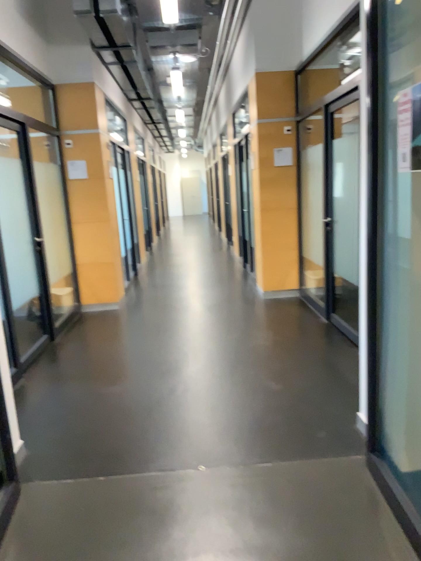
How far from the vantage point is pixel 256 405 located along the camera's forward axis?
3.03 meters

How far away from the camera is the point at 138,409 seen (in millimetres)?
3062

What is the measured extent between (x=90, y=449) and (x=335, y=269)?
2752 mm

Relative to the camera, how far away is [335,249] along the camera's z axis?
4383 millimetres

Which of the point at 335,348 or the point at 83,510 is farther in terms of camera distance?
the point at 335,348

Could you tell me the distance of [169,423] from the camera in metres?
2.87

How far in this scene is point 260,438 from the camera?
8.66 feet

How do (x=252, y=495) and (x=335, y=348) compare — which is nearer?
(x=252, y=495)

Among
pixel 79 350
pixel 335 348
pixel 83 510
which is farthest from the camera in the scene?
pixel 79 350

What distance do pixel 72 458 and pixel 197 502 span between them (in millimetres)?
803

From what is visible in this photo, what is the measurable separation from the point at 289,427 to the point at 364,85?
1862 mm

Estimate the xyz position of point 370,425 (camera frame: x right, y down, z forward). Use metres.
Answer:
(0.80, 0.74, 2.38)

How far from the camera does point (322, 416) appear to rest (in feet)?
9.33

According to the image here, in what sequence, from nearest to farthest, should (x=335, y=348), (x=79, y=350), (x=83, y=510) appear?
(x=83, y=510) < (x=335, y=348) < (x=79, y=350)

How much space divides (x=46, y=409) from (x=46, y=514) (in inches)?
43.1

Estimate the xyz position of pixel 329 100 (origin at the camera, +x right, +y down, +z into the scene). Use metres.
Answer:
(1.00, -1.52, 4.02)

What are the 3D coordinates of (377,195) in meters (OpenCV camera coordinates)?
(0.75, -0.38, 2.12)

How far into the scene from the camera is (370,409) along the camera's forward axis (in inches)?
93.6

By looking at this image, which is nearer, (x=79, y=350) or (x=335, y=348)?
(x=335, y=348)

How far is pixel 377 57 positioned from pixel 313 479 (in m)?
1.92

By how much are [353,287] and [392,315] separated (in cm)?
184

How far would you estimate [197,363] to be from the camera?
3818 mm

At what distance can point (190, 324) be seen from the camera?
4941mm
